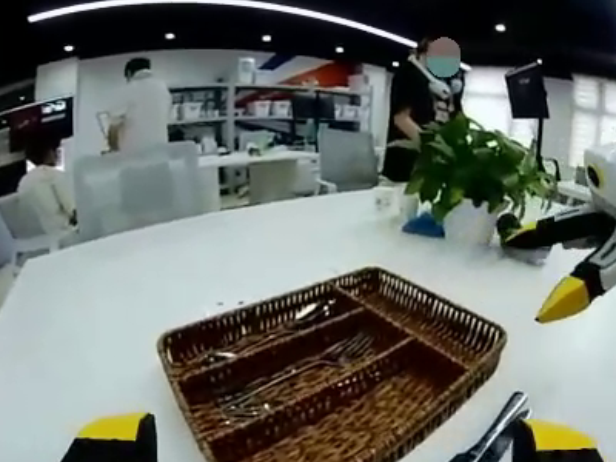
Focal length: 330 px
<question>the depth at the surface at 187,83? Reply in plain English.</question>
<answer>The surface at 187,83 has a depth from the camera of 401.3 cm.</answer>
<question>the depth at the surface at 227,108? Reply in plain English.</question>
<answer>The surface at 227,108 has a depth from the camera of 414.6 cm.</answer>
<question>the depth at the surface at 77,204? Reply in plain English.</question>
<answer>The surface at 77,204 has a depth from the camera of 83.3 cm.</answer>
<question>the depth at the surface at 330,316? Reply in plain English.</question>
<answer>The surface at 330,316 has a depth from the camera of 43.9 cm.</answer>
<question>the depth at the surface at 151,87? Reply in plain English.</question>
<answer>The surface at 151,87 has a depth from the camera of 178.7 cm.</answer>
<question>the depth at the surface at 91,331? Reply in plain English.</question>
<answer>The surface at 91,331 has a depth from the camera of 41.0 cm.</answer>
